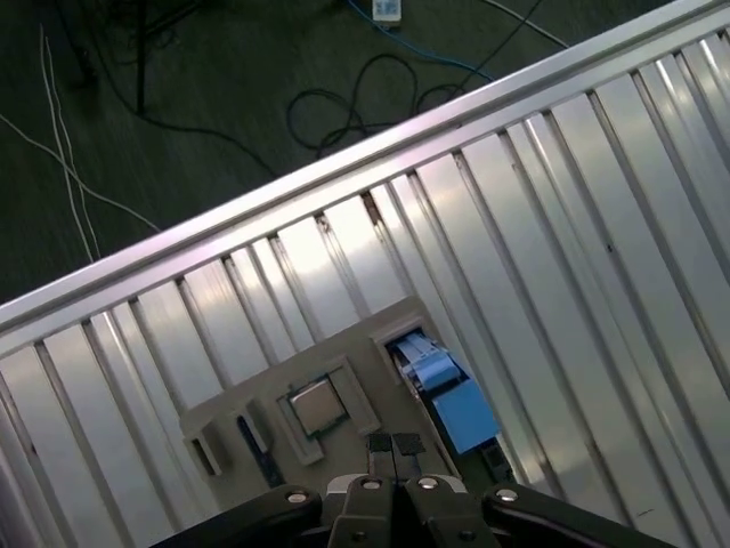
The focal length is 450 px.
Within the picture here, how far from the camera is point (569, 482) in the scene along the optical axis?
353 mm

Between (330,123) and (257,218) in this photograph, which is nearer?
(257,218)

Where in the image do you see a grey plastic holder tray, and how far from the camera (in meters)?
[356, 352], 0.344 meters

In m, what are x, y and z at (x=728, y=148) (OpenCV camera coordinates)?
(0.297, -0.106, 0.364)

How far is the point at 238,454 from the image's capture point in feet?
1.11

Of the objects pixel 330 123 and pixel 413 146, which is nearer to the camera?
pixel 413 146

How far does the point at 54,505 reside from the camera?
346mm

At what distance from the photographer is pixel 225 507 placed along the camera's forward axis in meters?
0.34

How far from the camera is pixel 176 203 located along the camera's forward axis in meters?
1.19

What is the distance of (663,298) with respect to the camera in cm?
35.9

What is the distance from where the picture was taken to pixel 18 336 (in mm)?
348

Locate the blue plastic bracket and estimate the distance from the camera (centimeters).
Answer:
[448, 397], 19.4 centimeters

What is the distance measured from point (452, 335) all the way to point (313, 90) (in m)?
1.03

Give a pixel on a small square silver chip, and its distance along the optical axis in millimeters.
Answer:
[313,407], 333 millimeters

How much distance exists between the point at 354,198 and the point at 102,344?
228mm

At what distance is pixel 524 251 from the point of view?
1.179ft

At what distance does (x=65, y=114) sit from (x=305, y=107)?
0.64m

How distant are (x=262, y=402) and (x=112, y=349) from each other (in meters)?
0.13

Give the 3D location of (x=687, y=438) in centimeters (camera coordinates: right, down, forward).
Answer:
(25.9, 12.7, 35.6)

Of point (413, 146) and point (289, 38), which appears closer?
point (413, 146)

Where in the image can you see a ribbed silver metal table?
(570, 227)
